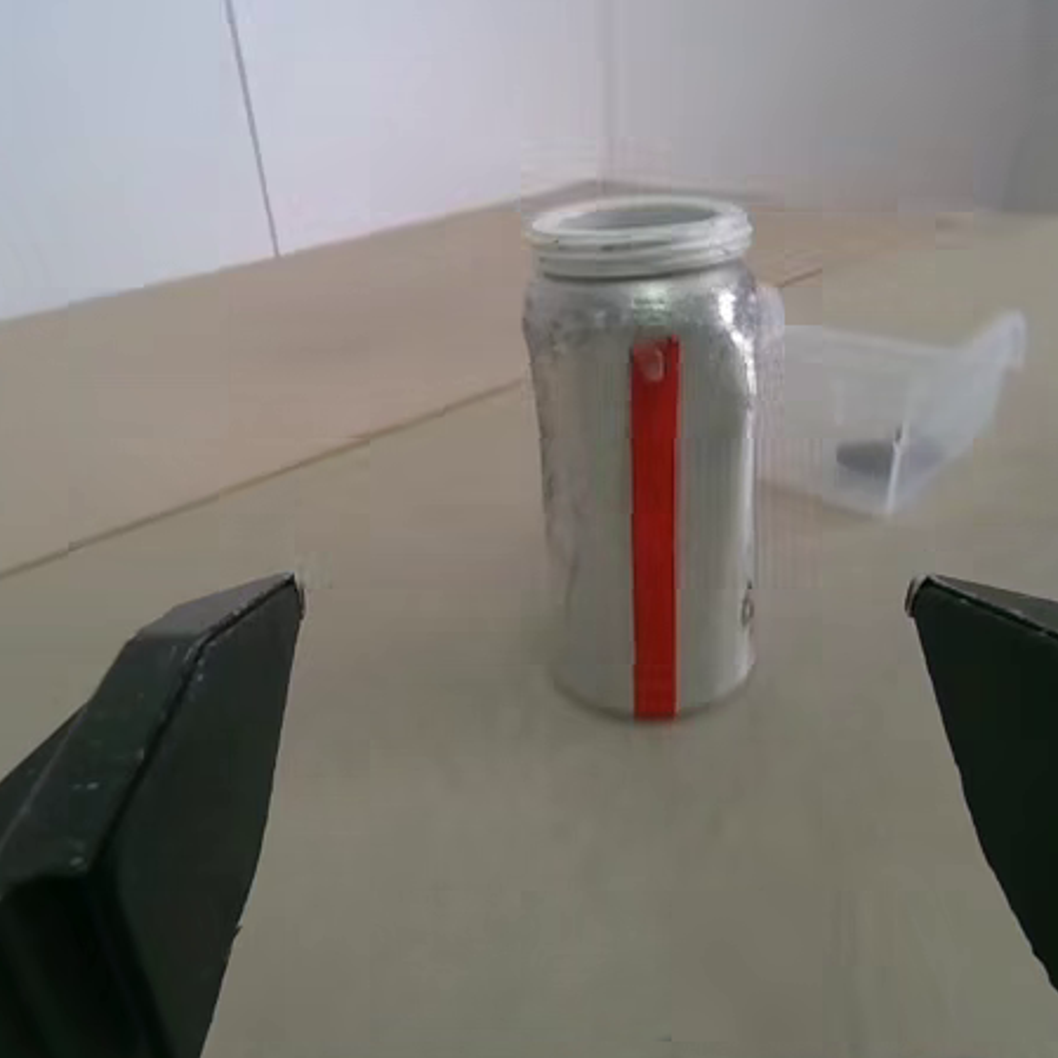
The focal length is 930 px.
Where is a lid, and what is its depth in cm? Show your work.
Pixel: (639, 234)
Edges: (529, 236), (750, 236)
Size in the image = 750 − 529 = 221 px
Physical size ≈ 4.3 cm
Distance from the camera = focal length × physical size ÷ size in the image = 930 × 4.3 ÷ 221 = 18.1 cm
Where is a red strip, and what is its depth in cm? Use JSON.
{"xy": [653, 361], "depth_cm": 17.6}
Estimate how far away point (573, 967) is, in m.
0.15
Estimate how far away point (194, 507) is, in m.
0.33
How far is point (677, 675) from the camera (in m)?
0.21
